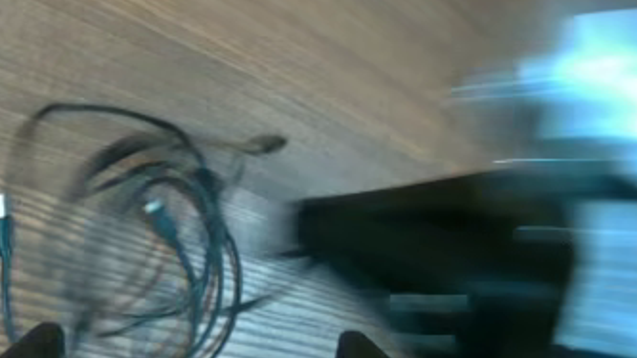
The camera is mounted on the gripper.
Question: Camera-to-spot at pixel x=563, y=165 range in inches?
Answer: 6.4 inches

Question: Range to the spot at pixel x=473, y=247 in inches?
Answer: 7.7 inches

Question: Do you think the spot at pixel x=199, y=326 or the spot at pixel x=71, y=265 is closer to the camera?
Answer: the spot at pixel x=71, y=265

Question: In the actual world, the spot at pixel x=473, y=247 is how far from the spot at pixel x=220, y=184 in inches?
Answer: 10.1 inches

